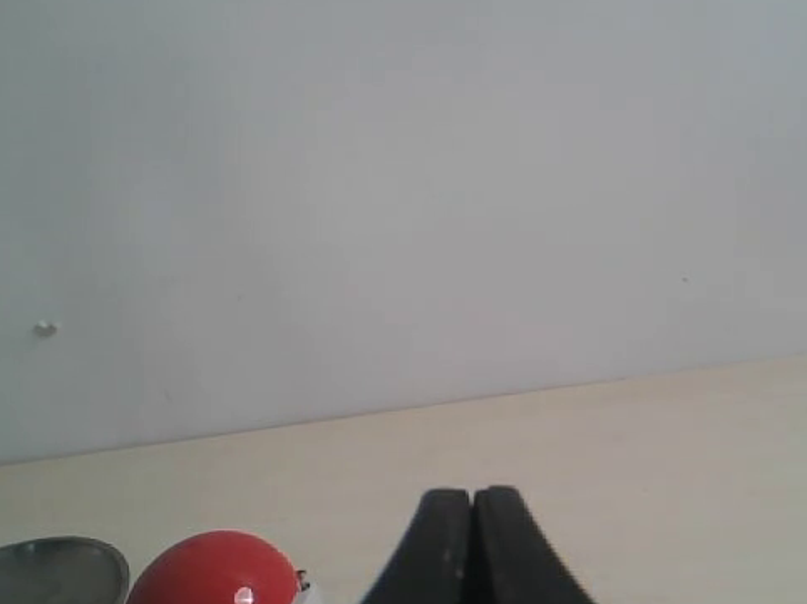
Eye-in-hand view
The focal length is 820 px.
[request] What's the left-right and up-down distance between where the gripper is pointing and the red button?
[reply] 12.1 centimetres to the left, 19.6 centimetres down.
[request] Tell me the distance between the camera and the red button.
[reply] About 41.0 centimetres.
